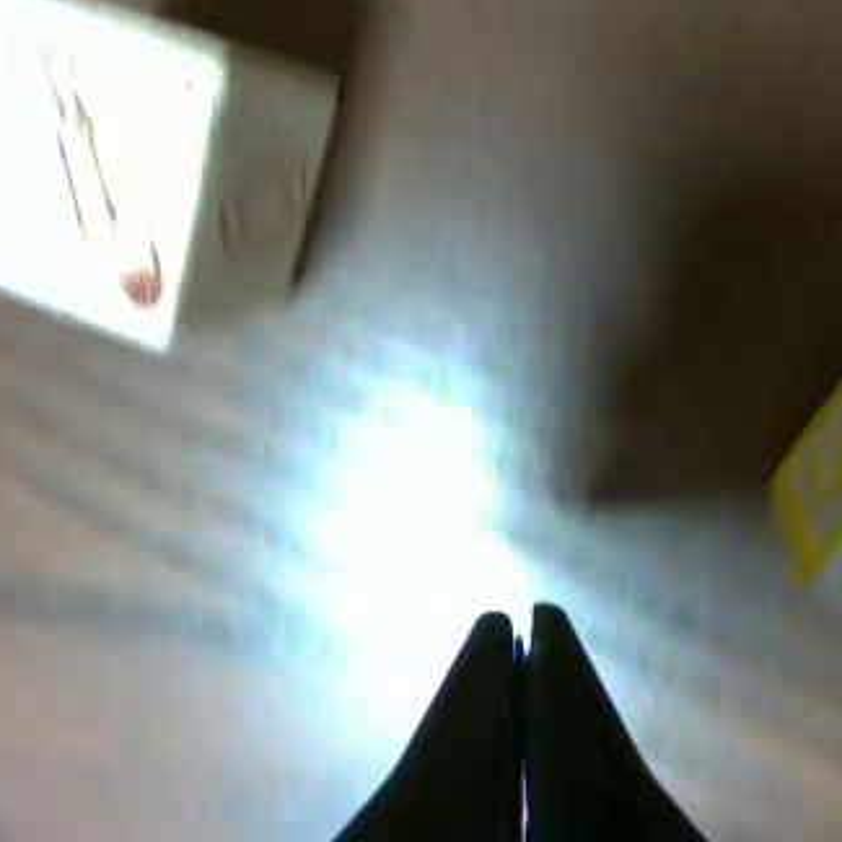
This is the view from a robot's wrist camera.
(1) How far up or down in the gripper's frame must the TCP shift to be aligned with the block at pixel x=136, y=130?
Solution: up by 58 mm
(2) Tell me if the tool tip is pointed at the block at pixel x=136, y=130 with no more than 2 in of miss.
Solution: no
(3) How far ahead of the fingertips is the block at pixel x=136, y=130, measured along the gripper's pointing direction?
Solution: approx. 15 mm
